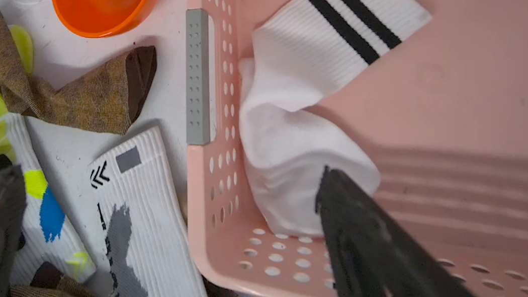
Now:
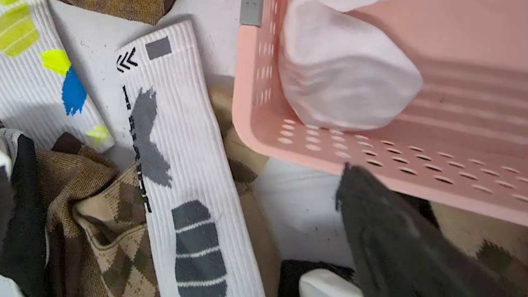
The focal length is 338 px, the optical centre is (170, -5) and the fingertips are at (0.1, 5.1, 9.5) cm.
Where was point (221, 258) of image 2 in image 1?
out of view
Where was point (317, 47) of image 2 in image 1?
[275, 148]
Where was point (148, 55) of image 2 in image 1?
[118, 168]
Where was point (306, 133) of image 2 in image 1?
[271, 248]
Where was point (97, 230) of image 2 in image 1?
out of view
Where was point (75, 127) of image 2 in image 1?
[55, 255]
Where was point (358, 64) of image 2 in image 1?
[318, 160]
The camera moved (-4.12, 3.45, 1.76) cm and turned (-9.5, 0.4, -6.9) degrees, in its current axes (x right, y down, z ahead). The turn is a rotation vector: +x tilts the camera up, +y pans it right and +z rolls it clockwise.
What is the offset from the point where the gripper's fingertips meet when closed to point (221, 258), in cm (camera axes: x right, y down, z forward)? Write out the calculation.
Match in image 1: out of view, so can't triangulate
Estimated depth ≈ 22.0 cm
Right of the camera ≈ 3.3 cm
Down from the camera ≈ 16.0 cm
From the fingertips = (right, down, depth) - fingertips = (3.3, 16.0, 22.0) - (0.1, 5.1, 9.5) = (3.2, 10.9, 12.5) cm
Between the fingers? no
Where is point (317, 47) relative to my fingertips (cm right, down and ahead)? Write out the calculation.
Match in image 1: (275, 148)
Lens distortion: small
Without the rotation = (275, 148) rotated by (9.5, -0.4, 6.9) degrees = (252, 95)
Disparity in x = 252 - 317 = -65 px
Pixels from centre = 252 - 170 = 82 px
Depth = (focal length * move right - pixels from centre * move ahead) / disparity = (338 * (-4.12) - 82 * 1.76) / (-65) = (-1392.56 - 144.32) / (-65) = -1536.88 / (-65) = 23.6 cm
Right of the camera ≈ 10.2 cm
Down from the camera ≈ 3.4 cm
From the fingertips = (right, down, depth) - fingertips = (10.2, 3.4, 23.6) - (0.1, 5.1, 9.5) = (10.1, -1.7, 14.1) cm
Between the fingers? no
